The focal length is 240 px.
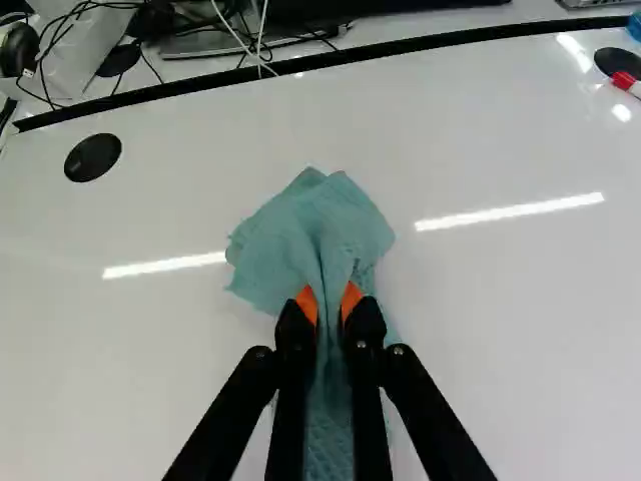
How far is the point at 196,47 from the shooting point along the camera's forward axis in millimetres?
401

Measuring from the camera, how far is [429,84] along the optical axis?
355 mm

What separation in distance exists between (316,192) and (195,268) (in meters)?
0.18

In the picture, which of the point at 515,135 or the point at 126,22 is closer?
the point at 515,135

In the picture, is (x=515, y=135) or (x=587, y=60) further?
(x=587, y=60)

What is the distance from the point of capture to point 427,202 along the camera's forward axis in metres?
0.29

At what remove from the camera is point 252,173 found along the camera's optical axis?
31.8cm

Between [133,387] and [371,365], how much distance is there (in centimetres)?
24.7

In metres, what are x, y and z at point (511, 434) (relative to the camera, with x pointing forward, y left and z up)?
(0.199, -0.155, -0.158)

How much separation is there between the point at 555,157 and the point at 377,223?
0.921 feet

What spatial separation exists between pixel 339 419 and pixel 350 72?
1.468ft

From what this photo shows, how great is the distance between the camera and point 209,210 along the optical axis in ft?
0.99

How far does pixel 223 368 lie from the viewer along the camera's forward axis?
0.750 feet

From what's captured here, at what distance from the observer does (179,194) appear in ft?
1.03

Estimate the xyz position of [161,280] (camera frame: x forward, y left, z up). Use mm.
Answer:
(268, 190, -34)

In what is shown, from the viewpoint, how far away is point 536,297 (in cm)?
23.9

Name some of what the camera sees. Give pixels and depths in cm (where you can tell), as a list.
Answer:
- round black cover [93, 156]: 34.5 cm
- green towel [311, 235]: 17.6 cm
- red cap [628, 82]
- black disc [613, 62]

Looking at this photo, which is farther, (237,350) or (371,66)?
(371,66)
